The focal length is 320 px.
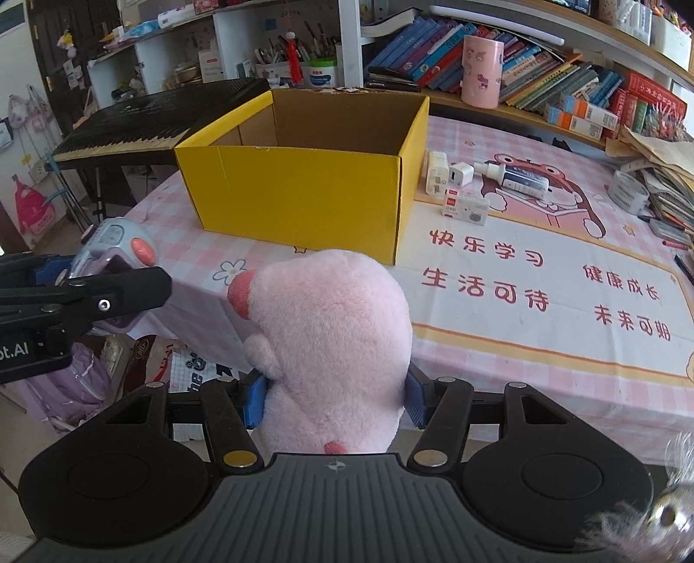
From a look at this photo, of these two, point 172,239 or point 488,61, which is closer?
point 172,239

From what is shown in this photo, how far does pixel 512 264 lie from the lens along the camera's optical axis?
30.9 cm

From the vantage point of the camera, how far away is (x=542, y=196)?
15.04 inches

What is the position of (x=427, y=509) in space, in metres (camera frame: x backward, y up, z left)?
(-0.042, -0.036, -0.015)

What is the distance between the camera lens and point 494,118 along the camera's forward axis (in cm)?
61.0

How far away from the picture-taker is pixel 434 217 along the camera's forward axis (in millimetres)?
367

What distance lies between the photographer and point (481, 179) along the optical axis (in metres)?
0.428

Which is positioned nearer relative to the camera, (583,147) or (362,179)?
(362,179)

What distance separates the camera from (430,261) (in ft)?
1.044

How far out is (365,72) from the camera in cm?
65.6

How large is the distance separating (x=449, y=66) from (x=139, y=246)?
2.492ft

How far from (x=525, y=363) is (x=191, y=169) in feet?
1.228

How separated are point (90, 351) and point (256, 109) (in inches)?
38.48

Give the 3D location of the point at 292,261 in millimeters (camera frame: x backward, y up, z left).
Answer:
(-123, 10, 16)

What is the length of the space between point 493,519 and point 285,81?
0.998 meters

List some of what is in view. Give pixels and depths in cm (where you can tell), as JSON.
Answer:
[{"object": "small white box", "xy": [464, 208], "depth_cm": 34.8}, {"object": "spray bottle", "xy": [516, 178], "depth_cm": 38.6}, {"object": "tape roll", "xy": [626, 191]}, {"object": "pink plush pig", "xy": [329, 338], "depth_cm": 10.9}]

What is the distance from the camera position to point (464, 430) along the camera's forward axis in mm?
65

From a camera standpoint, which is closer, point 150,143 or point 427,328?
point 427,328
